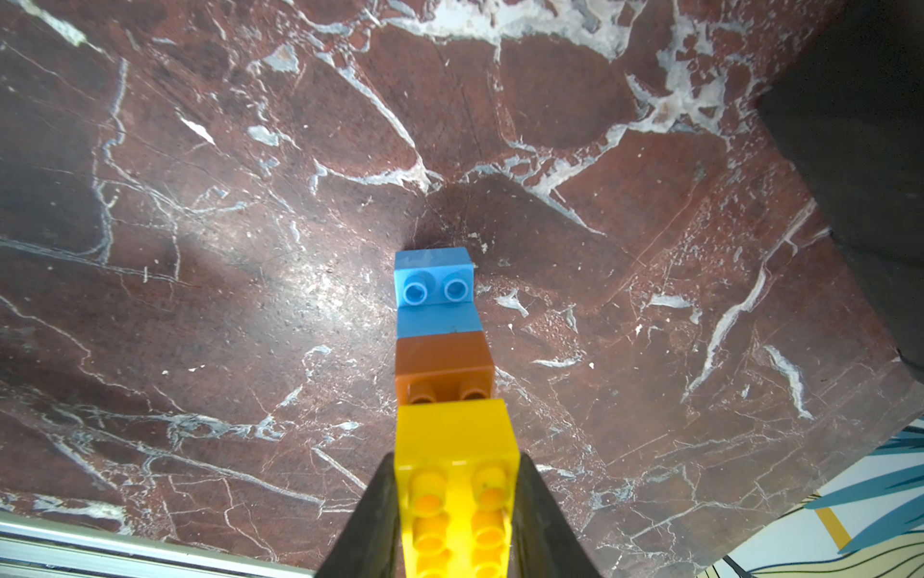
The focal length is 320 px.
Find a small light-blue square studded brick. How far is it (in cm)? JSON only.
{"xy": [434, 273], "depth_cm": 12.7}
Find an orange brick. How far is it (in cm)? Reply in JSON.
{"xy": [444, 366], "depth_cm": 10.3}
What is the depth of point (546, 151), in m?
0.171
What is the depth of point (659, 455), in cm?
29.8
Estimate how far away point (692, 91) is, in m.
0.168
